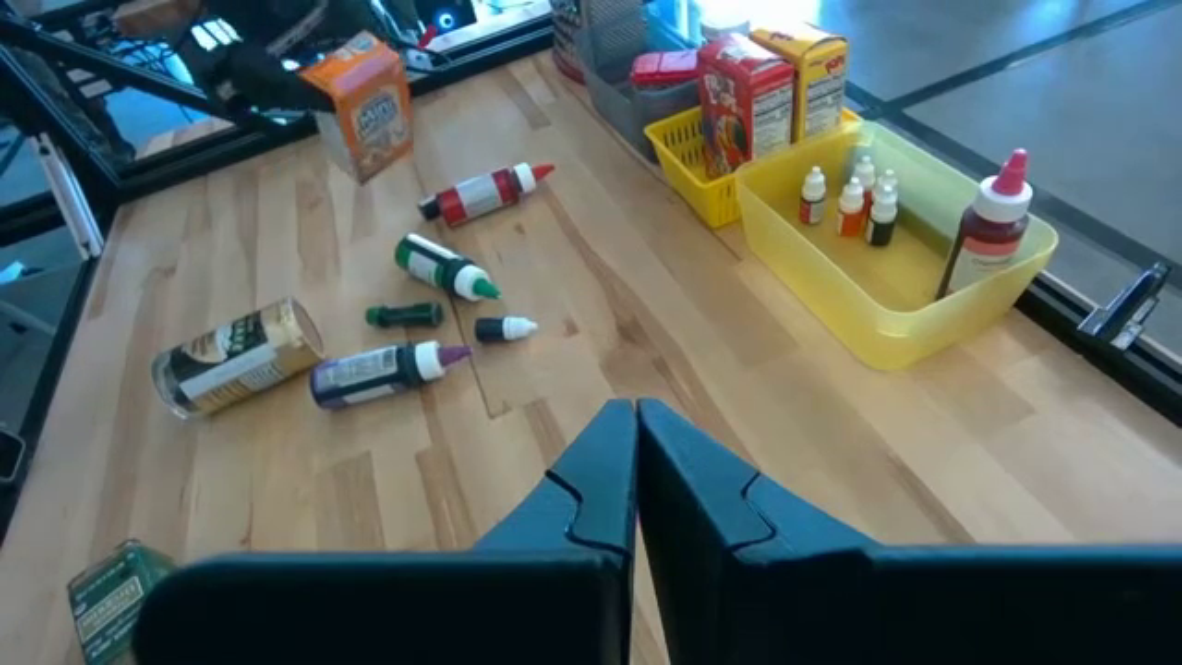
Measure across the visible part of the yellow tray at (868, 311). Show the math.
Real size ≈ 18.9 cm
Edge pixels: (804, 142), (986, 324)
Apparent size = sqrt((986 - 804)^2 + (324 - 142)^2) = 257 px
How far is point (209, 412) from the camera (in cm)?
46.5
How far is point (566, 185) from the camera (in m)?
0.601
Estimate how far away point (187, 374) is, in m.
0.444
